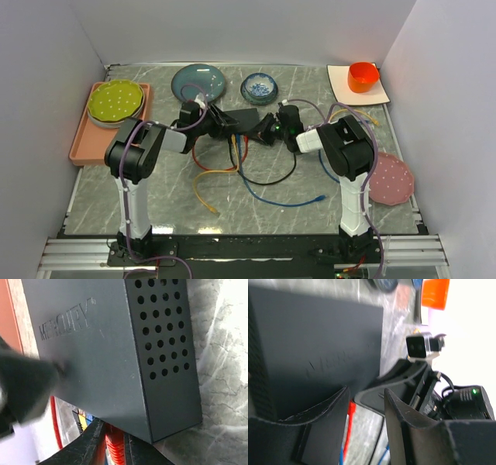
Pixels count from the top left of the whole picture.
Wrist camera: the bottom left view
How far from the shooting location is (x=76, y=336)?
0.130 m

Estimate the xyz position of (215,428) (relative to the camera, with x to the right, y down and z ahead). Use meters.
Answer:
(0.034, 0.021, 0.096)

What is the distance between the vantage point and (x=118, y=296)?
0.281 feet

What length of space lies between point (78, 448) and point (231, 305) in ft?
0.228

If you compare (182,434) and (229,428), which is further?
(182,434)

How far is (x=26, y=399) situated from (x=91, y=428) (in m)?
0.092

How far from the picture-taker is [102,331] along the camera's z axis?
0.103 metres

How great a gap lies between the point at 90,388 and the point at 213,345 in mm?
64

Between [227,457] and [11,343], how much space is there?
0.432 m

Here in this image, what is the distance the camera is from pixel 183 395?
9.5cm

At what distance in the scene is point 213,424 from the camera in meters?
0.096

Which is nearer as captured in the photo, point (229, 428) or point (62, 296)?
point (229, 428)

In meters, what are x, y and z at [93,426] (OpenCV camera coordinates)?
(-0.014, 0.026, 0.122)

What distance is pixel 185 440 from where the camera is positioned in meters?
0.113

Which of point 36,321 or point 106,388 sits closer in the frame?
point 106,388

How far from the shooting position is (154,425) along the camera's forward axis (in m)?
0.089

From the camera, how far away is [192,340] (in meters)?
0.096
